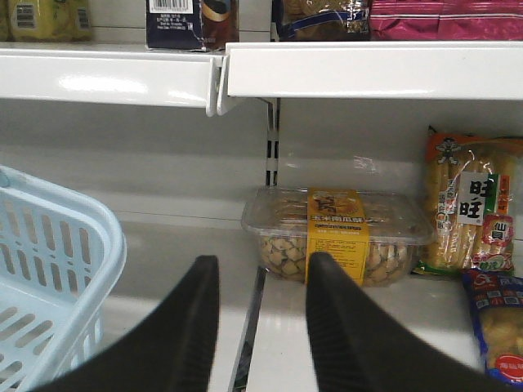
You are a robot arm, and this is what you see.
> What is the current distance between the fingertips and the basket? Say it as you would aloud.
Twenty-seven centimetres
